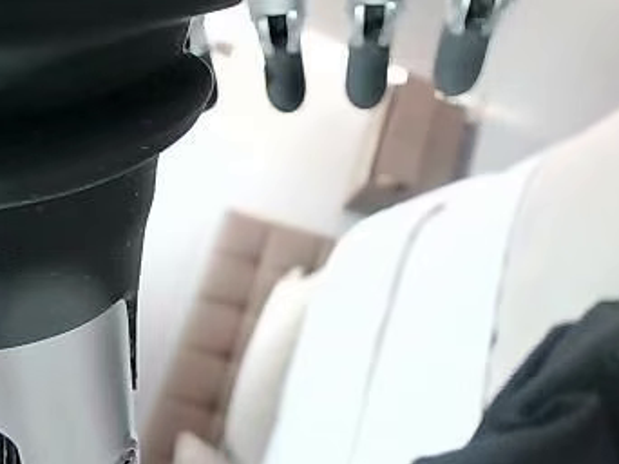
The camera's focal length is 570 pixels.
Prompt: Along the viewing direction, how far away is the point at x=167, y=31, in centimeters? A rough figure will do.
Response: 7 cm

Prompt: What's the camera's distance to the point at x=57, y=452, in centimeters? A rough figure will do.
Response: 10 cm

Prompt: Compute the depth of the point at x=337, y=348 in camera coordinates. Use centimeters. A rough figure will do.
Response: 105 cm

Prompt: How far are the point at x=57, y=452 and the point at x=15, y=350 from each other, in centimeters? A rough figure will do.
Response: 3 cm

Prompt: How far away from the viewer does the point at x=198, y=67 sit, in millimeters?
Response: 74 mm

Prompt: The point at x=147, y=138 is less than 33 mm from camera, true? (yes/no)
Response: no

